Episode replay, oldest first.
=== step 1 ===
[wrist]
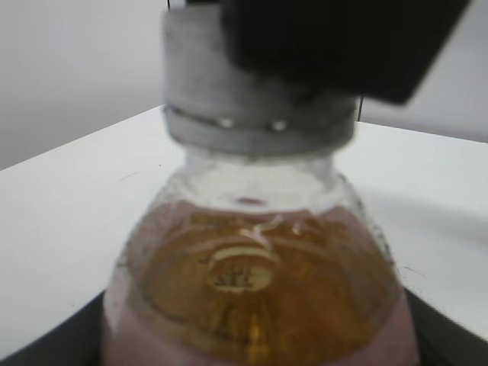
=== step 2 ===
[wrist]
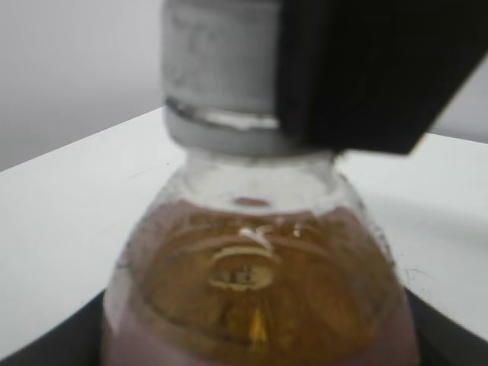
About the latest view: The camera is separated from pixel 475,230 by 13.3 inches.
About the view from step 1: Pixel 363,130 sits 21.8 inches from the camera.
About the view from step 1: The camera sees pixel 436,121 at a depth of 21.6 inches.
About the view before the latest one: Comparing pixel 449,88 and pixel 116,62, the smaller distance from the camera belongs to pixel 449,88.
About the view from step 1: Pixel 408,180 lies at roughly 16.4 inches from the camera.
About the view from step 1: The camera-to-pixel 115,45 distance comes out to 26.3 inches.
